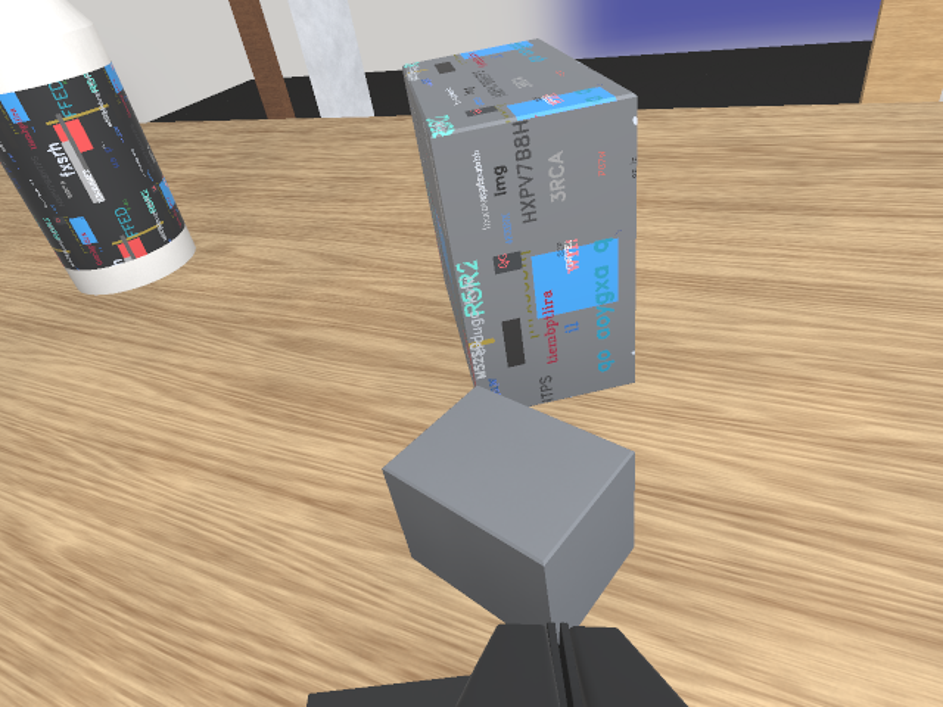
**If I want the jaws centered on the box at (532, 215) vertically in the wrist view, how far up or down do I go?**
up: 5.4 centimetres

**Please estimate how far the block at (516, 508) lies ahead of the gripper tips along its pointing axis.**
4.5 centimetres

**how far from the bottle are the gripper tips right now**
31.4 centimetres

